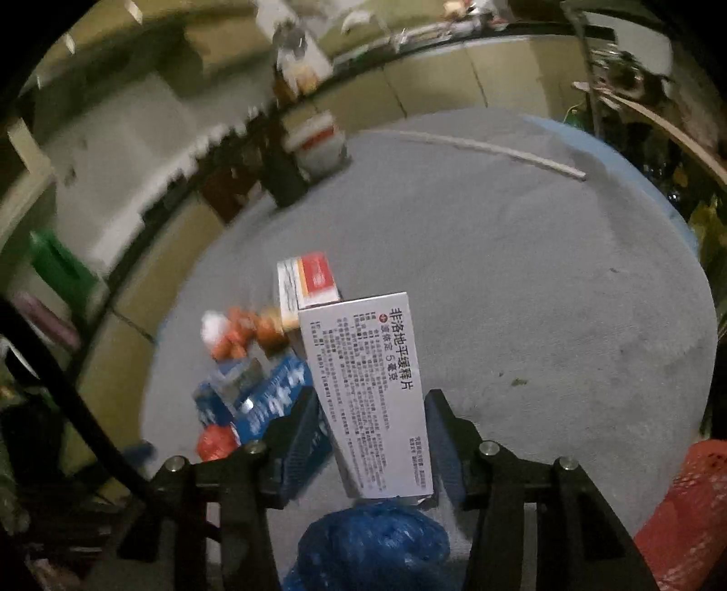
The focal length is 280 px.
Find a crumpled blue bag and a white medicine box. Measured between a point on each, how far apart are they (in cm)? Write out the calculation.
Crumpled blue bag: at (372, 546), depth ≈ 8.5 cm
White medicine box: at (363, 355), depth ≈ 10.5 cm
Offset across the image ≈ 7.8 cm
Depth offset = 10.5 − 8.5 = 2.0 cm
Straight-line distance = √(offset across the image² + depth offset²) = √(7.8² + 2.0²) = 8.1 cm
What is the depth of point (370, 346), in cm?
10.5
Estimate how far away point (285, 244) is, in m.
0.398
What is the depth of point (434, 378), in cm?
18.0
